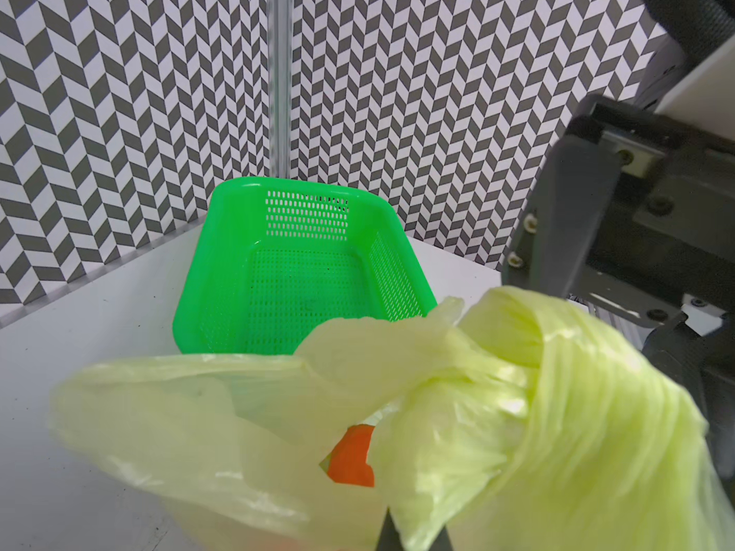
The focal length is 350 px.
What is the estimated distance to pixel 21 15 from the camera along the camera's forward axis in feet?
1.210

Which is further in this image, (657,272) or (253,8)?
(253,8)

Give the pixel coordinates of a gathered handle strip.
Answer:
[595, 411]

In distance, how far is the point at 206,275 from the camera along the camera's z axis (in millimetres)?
397

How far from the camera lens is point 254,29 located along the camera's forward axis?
633 millimetres

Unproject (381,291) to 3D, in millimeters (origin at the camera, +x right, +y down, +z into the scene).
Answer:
(24, 25, 513)

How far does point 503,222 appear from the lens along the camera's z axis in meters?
0.709

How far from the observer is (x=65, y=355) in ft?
1.308

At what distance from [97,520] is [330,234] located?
1.449ft

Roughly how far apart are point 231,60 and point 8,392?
515 millimetres

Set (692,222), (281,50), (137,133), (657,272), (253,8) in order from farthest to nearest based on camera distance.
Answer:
(281,50) > (253,8) > (137,133) > (657,272) > (692,222)

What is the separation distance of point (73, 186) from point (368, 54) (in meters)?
0.486

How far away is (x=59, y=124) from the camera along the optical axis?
0.420 metres

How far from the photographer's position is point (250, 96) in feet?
2.194

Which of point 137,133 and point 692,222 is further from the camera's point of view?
point 137,133

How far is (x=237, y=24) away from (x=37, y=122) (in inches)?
12.81

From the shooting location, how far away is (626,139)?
10.7 cm

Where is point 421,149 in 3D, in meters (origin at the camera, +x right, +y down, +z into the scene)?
(0.111, -0.227, 0.691)
